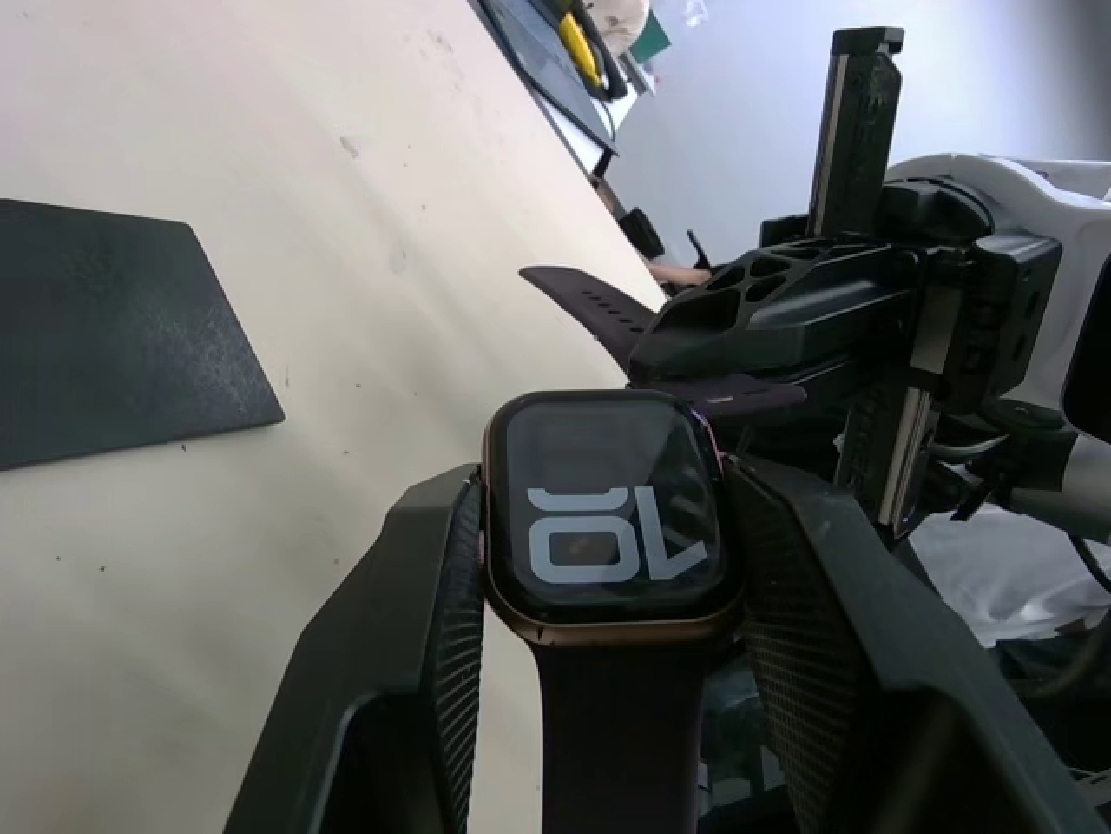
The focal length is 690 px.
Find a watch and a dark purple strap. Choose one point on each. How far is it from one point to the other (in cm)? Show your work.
Watch: at (615, 565), depth ≈ 8.4 cm
Dark purple strap: at (622, 720), depth ≈ 8.7 cm
Offset in the image plane ≈ 2.0 cm
Depth offset = 8.7 − 8.4 = 0.3 cm
Straight-line distance = √(offset in the image plane² + depth offset²) = √(2.0² + 0.3²) = 2.0 cm
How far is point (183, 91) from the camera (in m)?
0.229
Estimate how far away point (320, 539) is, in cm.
19.1
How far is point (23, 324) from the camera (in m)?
0.147
